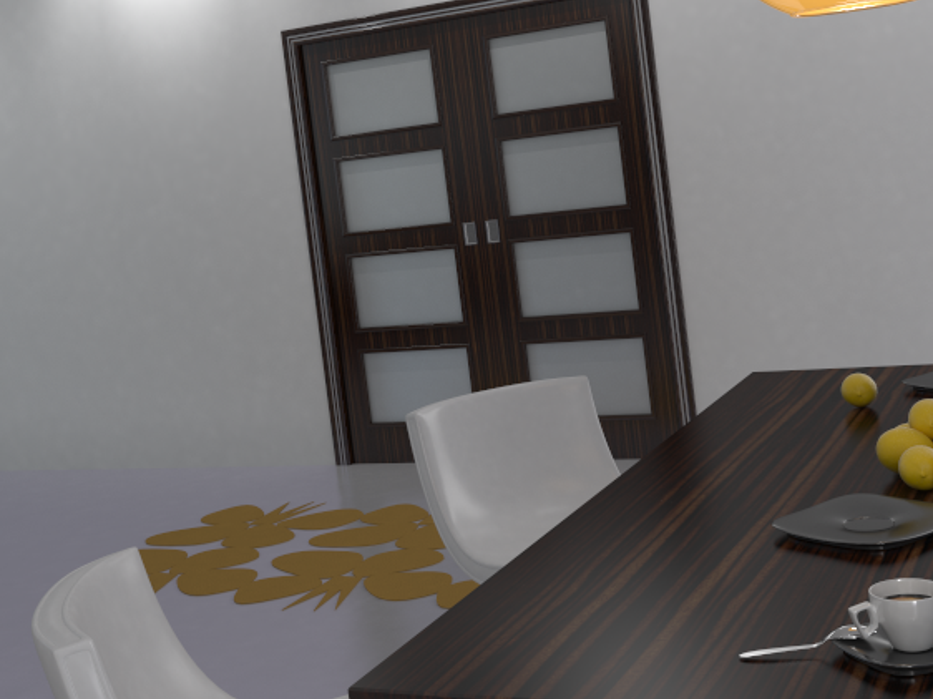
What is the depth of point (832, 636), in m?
1.66
